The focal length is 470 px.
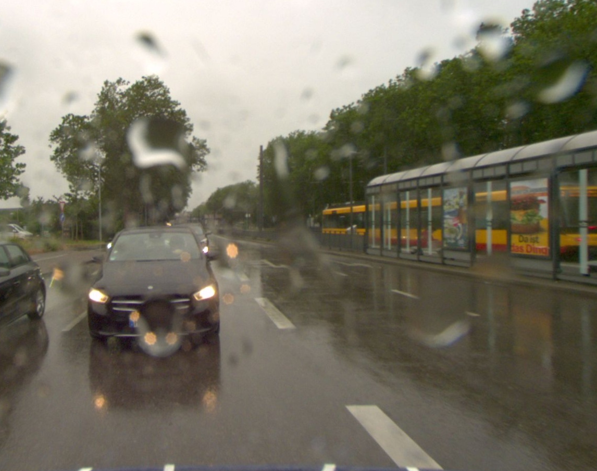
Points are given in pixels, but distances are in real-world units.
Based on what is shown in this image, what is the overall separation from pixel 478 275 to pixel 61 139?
45156 millimetres

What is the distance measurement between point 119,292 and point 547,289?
9.27 metres

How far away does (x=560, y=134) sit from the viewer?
4059 cm

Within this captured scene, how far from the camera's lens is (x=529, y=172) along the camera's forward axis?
12603 mm

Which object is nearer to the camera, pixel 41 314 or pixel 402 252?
pixel 41 314

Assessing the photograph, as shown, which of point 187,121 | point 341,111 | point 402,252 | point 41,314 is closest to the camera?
point 41,314

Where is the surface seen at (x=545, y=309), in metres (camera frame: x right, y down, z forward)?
(5.11, 1.63, 12.37)

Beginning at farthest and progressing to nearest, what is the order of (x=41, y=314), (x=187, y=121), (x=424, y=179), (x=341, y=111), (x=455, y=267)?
1. (x=341, y=111)
2. (x=187, y=121)
3. (x=424, y=179)
4. (x=455, y=267)
5. (x=41, y=314)

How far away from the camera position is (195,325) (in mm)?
5947

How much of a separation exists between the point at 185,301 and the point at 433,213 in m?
12.1

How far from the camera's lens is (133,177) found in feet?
155

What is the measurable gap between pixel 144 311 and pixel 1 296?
2171 millimetres

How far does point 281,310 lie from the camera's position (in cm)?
920

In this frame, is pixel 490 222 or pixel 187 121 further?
pixel 187 121

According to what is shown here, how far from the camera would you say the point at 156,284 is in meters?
6.00

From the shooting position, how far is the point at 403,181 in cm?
1832

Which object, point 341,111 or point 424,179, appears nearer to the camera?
point 424,179

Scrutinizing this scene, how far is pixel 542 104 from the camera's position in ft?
131

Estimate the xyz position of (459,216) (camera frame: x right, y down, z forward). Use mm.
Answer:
(4217, -556, 15157)

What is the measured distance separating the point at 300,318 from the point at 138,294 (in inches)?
144

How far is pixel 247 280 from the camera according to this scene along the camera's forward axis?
13.8 m

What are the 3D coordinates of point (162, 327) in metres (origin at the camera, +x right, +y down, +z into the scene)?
(-1.71, 1.15, 5.70)

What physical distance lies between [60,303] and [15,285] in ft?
8.97
